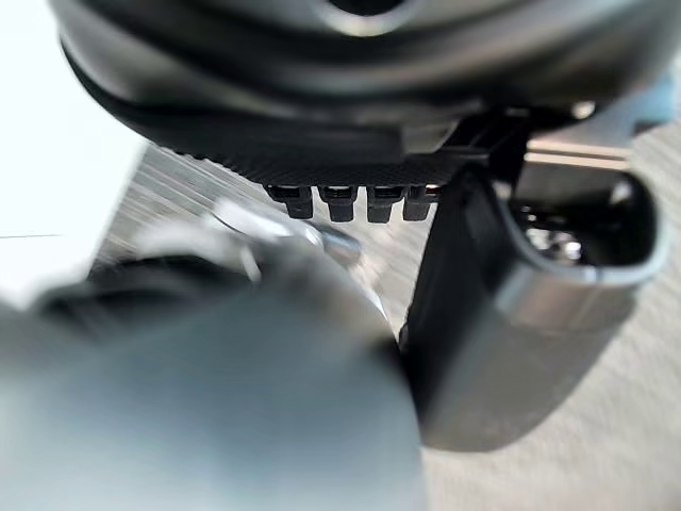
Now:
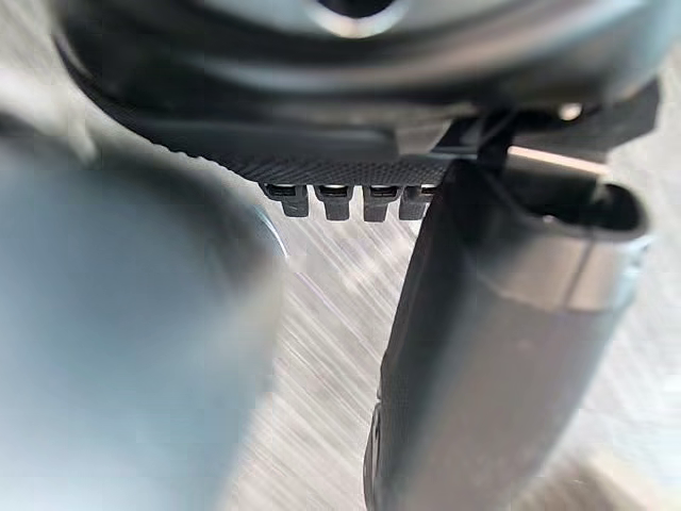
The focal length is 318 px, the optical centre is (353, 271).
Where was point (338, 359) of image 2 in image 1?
hidden
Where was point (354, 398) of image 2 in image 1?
hidden
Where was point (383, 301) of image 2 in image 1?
hidden
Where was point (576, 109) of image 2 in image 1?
on the gripper
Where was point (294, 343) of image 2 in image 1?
hidden
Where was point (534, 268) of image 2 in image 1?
moved
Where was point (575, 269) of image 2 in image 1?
moved
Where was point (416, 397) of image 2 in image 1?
on the gripper
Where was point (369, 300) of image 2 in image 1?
hidden
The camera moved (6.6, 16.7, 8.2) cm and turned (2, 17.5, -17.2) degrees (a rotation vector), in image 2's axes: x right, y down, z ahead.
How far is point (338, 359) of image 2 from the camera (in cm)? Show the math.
Match in image 1: hidden, so can't triangulate
Depth by eye ≈ 67.8 cm
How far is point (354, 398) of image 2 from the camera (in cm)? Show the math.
Match in image 1: hidden, so can't triangulate
Depth by eye ≈ 70.5 cm
